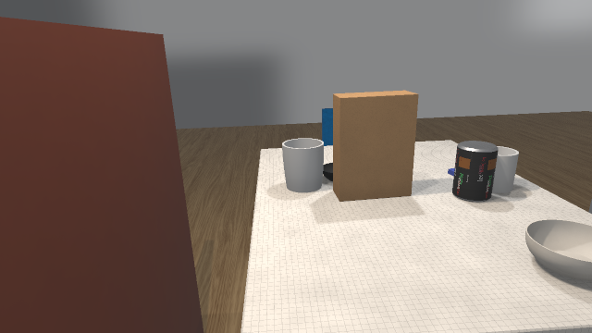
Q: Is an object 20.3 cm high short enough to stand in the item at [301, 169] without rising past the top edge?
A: No.
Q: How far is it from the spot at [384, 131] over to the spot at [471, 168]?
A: Approximately 18.3 cm.
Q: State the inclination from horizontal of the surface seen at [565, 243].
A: Approximately 44°.
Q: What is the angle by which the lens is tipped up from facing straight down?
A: Approximately 72°.
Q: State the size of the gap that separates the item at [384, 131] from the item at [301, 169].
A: Approximately 2.4 cm.
